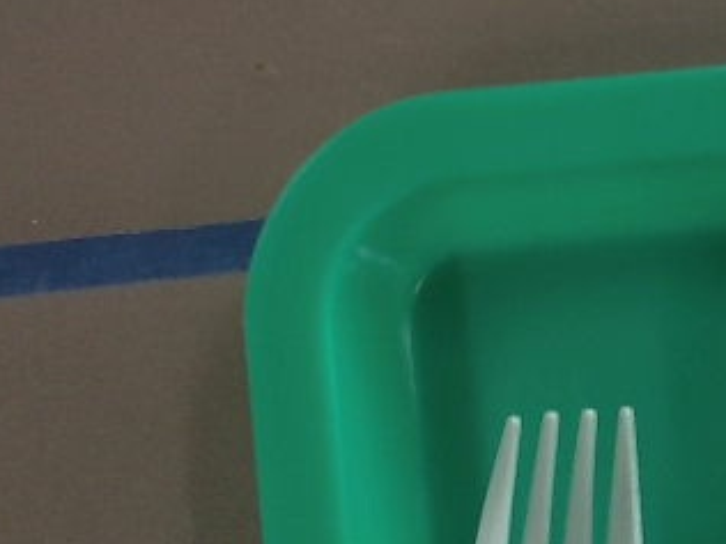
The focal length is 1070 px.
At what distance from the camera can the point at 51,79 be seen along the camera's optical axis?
219mm

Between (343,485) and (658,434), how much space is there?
2.47 inches

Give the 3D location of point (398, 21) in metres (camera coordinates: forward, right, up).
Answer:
(0.210, 0.007, 0.049)

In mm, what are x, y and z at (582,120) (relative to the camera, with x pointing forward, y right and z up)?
(171, 36, 25)

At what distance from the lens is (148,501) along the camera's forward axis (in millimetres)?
213

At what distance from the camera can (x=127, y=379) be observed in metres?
0.214

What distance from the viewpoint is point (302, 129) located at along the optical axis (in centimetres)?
21.1

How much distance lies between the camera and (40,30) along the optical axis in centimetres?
22.0

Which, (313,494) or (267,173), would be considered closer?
(313,494)

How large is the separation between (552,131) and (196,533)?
105mm

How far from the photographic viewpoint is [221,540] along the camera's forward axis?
0.210 meters

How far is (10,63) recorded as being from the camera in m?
0.220

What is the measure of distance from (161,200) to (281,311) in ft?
0.168

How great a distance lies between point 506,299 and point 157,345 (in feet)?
0.226

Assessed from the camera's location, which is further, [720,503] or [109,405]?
[109,405]

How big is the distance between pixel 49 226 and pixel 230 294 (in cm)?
3.8

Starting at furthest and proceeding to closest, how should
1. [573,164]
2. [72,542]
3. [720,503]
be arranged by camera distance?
[72,542], [720,503], [573,164]

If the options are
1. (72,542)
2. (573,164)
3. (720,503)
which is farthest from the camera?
(72,542)

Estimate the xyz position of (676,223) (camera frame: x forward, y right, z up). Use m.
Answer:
(0.196, 0.059, 0.009)

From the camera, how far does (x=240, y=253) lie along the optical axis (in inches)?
8.35

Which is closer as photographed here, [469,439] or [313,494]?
[313,494]

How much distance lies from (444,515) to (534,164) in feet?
0.230

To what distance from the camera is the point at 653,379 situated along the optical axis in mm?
197
